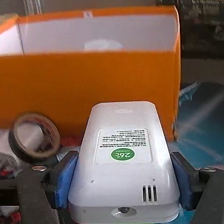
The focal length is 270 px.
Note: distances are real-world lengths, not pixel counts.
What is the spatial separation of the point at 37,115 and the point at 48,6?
402 mm

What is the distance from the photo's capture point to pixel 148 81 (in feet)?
0.821

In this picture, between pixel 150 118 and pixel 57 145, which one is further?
pixel 57 145

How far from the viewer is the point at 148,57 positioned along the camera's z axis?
0.238 meters

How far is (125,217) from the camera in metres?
0.106

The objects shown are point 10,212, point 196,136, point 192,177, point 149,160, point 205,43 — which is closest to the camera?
point 192,177

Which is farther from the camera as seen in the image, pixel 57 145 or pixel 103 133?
pixel 57 145

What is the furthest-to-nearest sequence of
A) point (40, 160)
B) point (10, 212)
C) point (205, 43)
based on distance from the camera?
point (205, 43), point (40, 160), point (10, 212)

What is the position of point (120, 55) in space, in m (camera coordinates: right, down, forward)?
(0.007, -0.052, 0.242)

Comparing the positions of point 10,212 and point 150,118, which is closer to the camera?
point 150,118

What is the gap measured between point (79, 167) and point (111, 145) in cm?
2.1

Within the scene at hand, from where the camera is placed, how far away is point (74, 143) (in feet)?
0.986

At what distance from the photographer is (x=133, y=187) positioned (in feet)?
0.354

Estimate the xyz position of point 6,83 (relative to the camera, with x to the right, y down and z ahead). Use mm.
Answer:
(-120, -31, 289)

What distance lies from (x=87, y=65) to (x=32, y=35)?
0.262 meters

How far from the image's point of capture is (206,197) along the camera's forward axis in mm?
76

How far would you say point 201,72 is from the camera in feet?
1.407

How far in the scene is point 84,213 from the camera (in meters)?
0.106

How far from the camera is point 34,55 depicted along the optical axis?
0.261 meters

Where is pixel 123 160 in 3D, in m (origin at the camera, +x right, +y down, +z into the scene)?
(0.005, 0.022, 0.121)

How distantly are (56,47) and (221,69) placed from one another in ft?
0.970

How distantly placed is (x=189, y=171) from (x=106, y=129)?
5.9 cm

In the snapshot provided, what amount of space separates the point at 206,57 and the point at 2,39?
1.216ft
